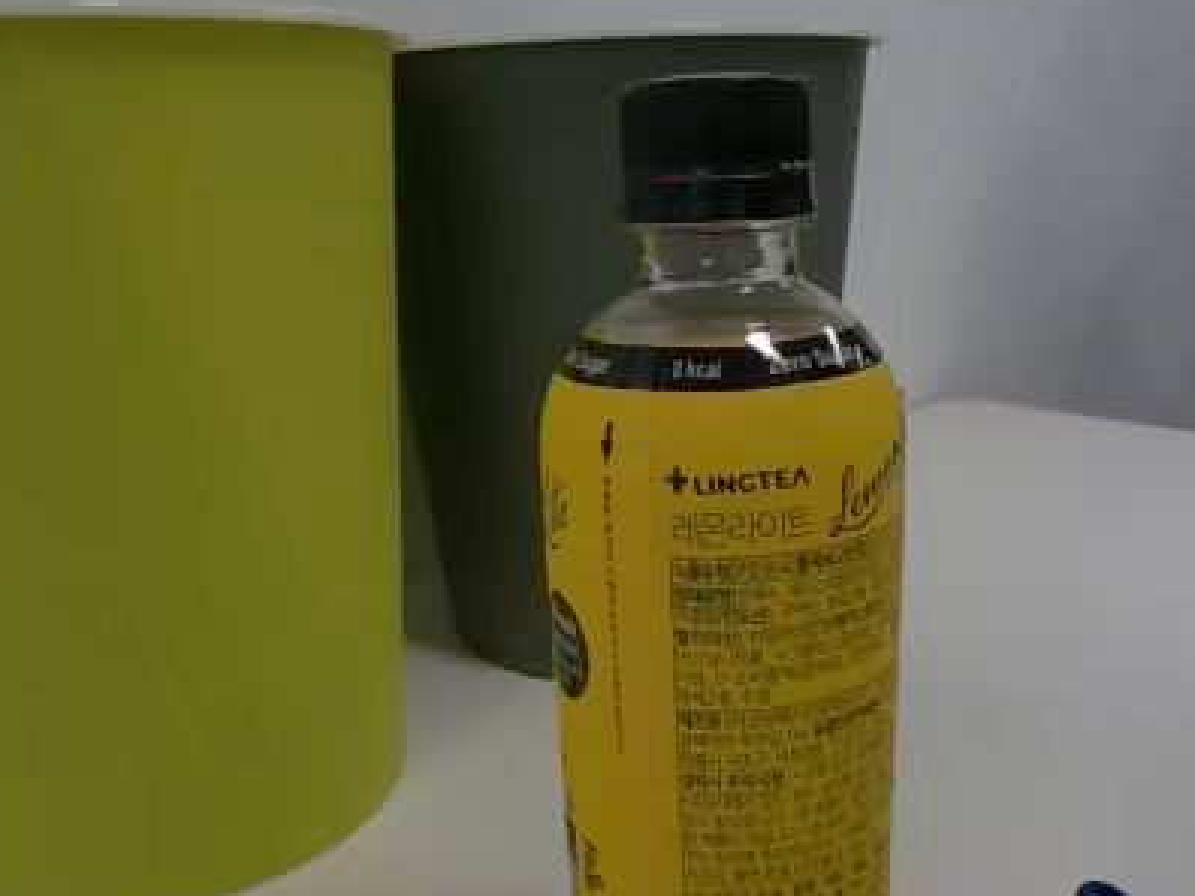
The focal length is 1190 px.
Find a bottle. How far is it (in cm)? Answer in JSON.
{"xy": [725, 487], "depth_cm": 17.7}
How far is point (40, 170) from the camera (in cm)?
25.0
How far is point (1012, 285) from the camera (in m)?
0.859
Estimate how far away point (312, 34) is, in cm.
27.9
